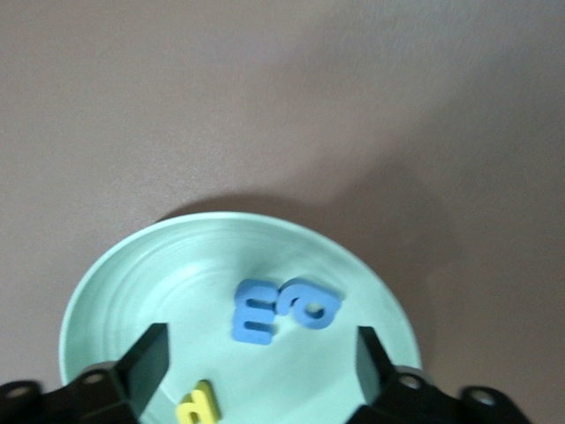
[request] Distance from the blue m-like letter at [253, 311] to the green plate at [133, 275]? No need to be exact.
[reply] 7 centimetres
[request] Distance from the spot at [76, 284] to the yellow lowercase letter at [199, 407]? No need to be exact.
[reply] 11 centimetres
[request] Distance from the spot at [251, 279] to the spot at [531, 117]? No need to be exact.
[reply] 17 centimetres
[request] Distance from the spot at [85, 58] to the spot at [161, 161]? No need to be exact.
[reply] 7 centimetres
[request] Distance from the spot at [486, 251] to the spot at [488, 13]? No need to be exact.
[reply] 12 centimetres
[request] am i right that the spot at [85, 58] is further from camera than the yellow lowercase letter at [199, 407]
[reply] no
